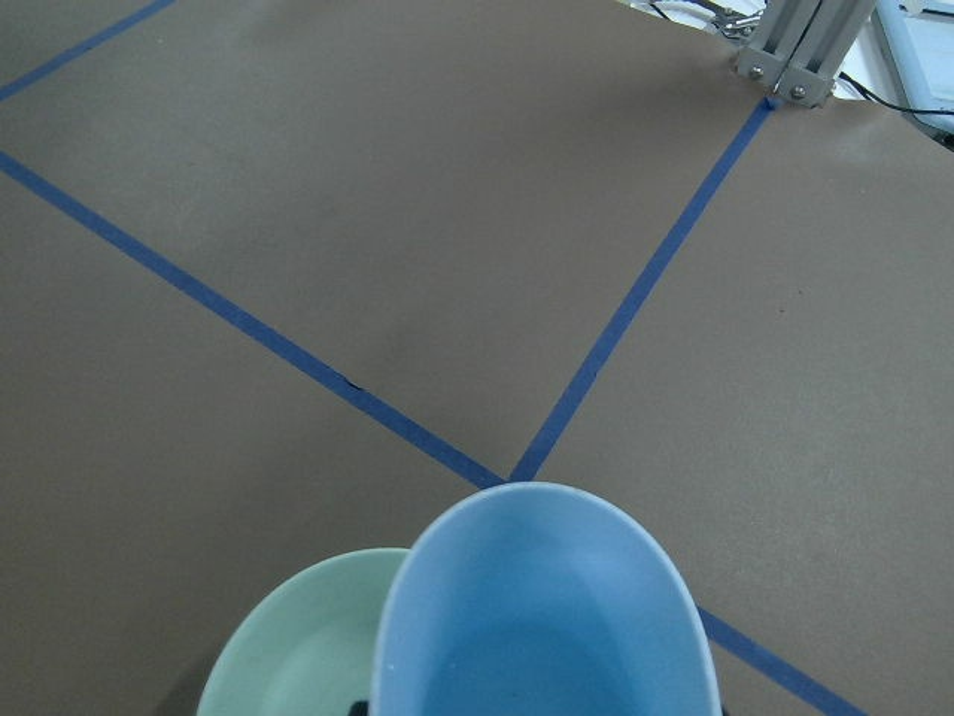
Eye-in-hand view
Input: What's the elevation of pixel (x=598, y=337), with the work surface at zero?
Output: 0.0 cm.
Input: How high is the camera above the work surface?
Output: 30.2 cm.
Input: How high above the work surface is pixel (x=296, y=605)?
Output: 3.8 cm.
